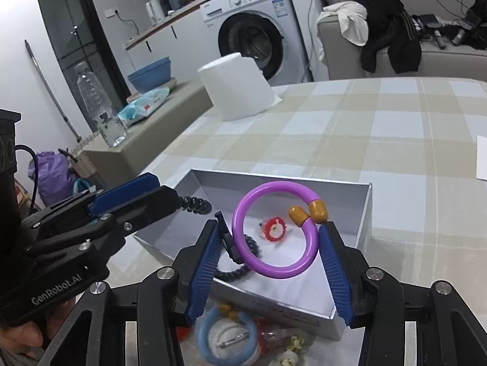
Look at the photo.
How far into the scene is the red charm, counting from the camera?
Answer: Around 21.5 centimetres.
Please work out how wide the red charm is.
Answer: Around 2.5 centimetres.
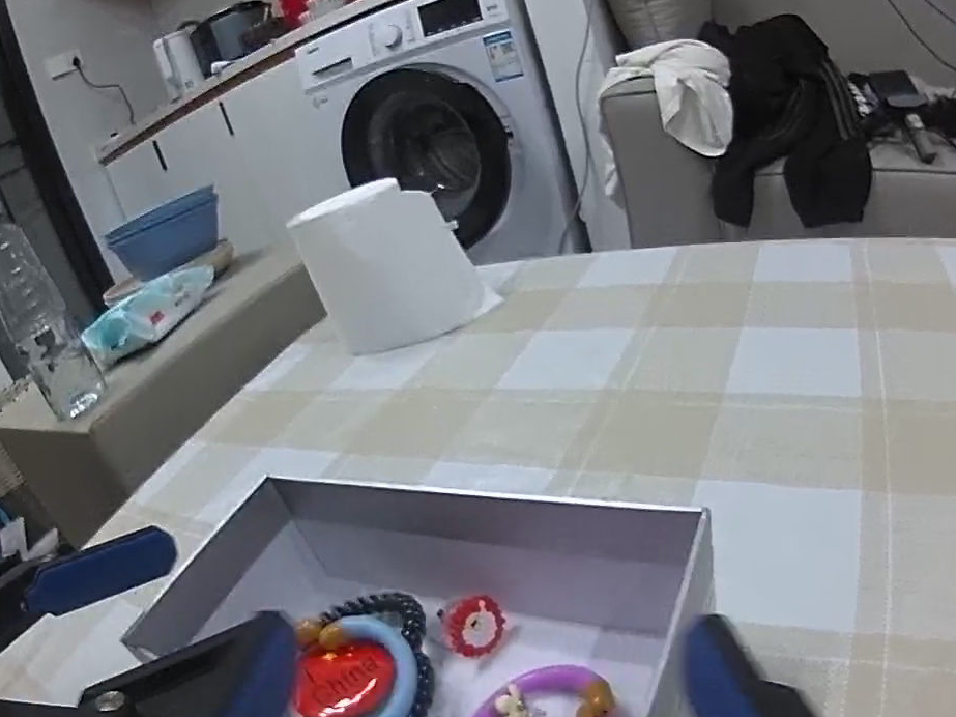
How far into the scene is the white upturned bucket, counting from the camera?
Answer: Around 46.7 centimetres.
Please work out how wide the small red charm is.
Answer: Around 2.5 centimetres.
